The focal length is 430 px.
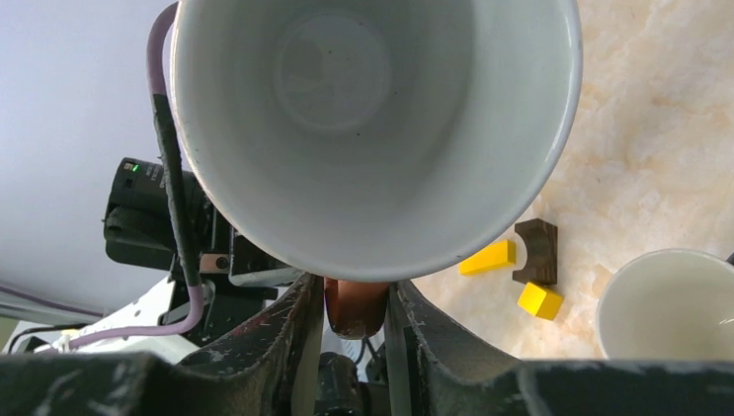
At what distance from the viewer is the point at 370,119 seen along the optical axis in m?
0.137

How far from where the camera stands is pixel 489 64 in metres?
0.109

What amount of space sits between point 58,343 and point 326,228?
1.302ft

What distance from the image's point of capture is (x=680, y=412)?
31 millimetres

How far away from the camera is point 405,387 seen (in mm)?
88

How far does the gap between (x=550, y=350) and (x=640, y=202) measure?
6.05 inches

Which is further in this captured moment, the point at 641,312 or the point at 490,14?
the point at 641,312

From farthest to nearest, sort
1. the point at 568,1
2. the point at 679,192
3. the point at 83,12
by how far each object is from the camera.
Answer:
the point at 83,12
the point at 679,192
the point at 568,1

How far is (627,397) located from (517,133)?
3.01 inches

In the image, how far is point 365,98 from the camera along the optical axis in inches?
5.36

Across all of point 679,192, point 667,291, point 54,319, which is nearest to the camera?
point 667,291

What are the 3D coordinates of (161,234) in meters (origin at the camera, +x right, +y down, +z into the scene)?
(-0.132, 0.017, 0.272)

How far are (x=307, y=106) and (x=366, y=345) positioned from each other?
57.7cm

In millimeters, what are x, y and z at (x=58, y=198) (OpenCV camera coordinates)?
(-436, -14, 595)

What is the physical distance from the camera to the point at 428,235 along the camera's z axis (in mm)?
99

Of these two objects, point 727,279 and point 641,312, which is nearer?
point 727,279

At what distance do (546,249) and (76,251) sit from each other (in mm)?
658

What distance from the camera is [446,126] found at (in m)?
0.120

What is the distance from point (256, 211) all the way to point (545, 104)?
0.217 ft

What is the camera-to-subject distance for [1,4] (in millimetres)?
473

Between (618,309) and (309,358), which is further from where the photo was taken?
(618,309)

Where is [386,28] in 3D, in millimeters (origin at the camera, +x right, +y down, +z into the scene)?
(6, -54, 128)

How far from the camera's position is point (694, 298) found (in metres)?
0.259
